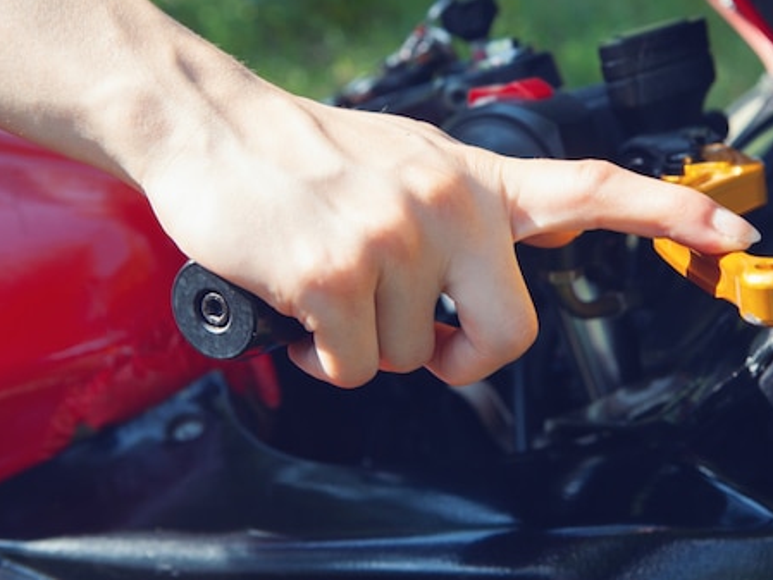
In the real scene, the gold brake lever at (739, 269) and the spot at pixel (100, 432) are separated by 26.3 cm, point to point.
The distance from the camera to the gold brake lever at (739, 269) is 53.4 cm.
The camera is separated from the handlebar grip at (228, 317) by 53.2 cm.
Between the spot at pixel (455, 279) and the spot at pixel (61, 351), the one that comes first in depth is the spot at pixel (455, 279).
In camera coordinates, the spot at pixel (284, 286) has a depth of 52.3 cm.
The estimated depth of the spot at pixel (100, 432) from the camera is 68.2 cm.
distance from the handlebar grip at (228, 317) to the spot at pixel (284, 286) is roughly 2.1 cm
